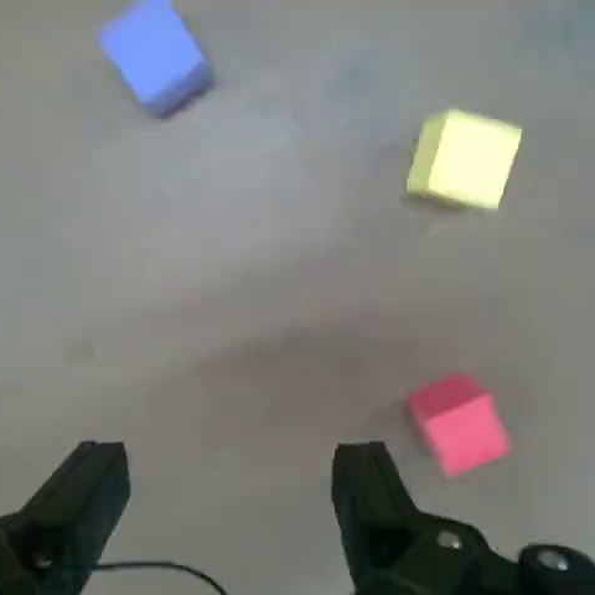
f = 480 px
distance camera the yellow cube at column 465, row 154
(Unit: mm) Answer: I'd estimate 374 mm.
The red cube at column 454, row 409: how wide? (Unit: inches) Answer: The red cube at column 454, row 409: about 2.6 in.
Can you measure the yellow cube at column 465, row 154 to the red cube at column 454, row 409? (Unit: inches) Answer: Estimated: 8.6 in.
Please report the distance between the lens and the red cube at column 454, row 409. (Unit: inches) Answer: 16.7 in or so.
